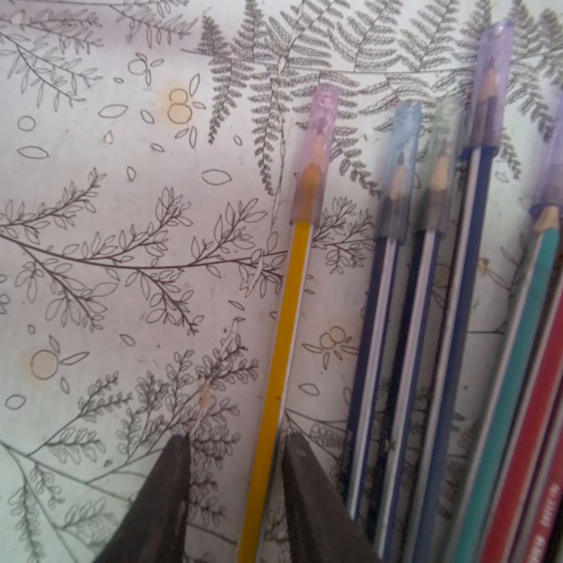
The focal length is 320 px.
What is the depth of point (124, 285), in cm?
10.8
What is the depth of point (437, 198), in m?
0.105
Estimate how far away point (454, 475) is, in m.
0.100
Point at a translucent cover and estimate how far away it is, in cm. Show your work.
Location: (323, 110)
Edges: (304, 220), (325, 84)
Span in the image = sqrt((325 - 304)^2 + (220 - 84)^2) = 138 px
Actual span: about 5.1 cm
Depth = focal length * actual span / span in the image = 320 * 5.1 / 138 = 11.8 cm
